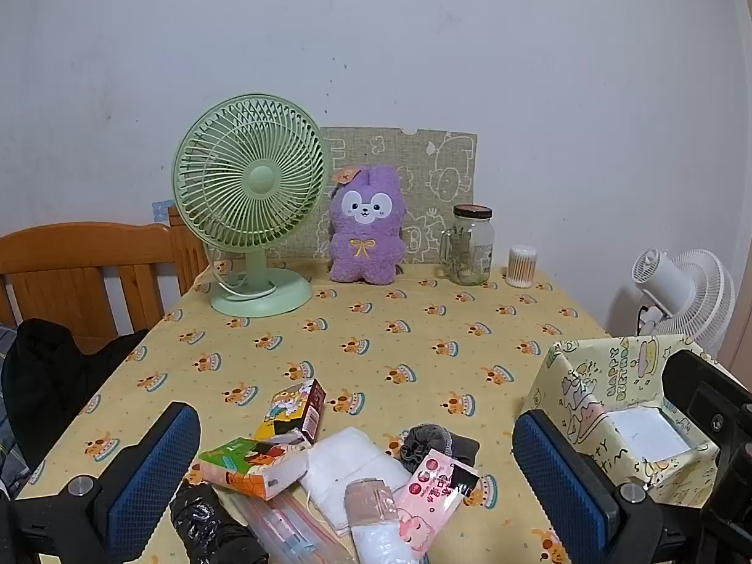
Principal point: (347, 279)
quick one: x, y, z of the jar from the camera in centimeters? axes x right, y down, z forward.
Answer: (20.0, -9.9, 66.5)
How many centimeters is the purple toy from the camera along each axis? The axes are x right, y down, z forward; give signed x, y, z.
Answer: (2.6, -16.7, 66.9)
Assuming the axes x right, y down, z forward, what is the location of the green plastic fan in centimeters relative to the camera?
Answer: (-13.1, -16.1, 44.0)
